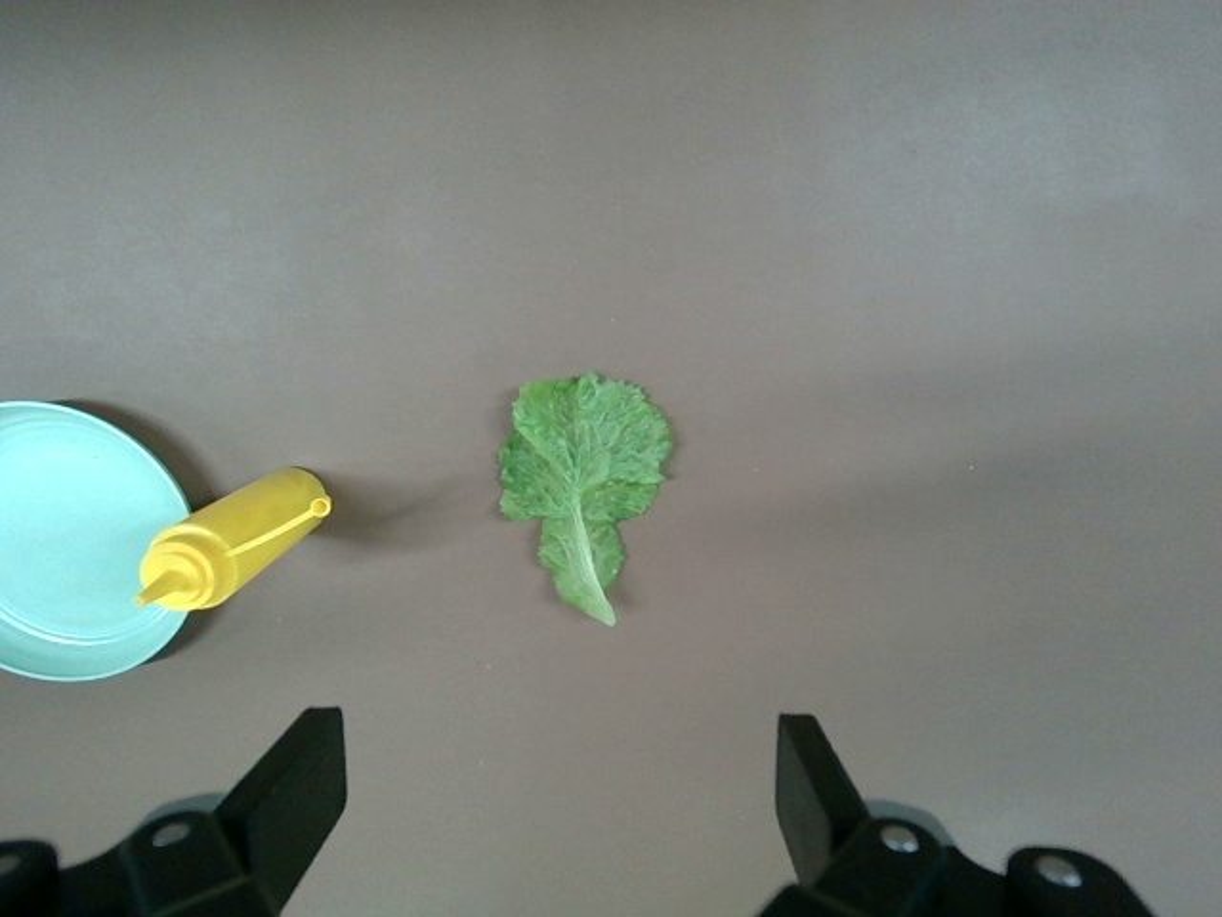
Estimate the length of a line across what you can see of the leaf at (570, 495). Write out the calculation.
True span: about 13.9 cm
Edges: (546, 569), (609, 380)
Apparent span = sqrt((609 - 546)^2 + (569 - 380)^2) = 199 px
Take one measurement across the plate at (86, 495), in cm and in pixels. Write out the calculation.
True span: about 18.6 cm
Edges: (94, 417), (94, 679)
Apparent span = 679 - 417 = 262 px
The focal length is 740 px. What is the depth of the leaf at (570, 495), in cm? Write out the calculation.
Depth = focal length * true span / apparent span = 740 * 13.9 / 199 = 51.7 cm
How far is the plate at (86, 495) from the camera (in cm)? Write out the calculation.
Depth = focal length * true span / apparent span = 740 * 18.6 / 262 = 52.5 cm
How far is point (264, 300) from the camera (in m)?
0.488
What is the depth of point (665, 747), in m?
0.568
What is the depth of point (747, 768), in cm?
57.4
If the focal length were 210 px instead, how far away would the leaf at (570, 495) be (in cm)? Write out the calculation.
Depth = focal length * true span / apparent span = 210 * 13.9 / 199 = 14.7 cm
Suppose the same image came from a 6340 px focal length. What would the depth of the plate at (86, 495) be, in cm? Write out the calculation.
Depth = focal length * true span / apparent span = 6340 * 18.6 / 262 = 450.1 cm
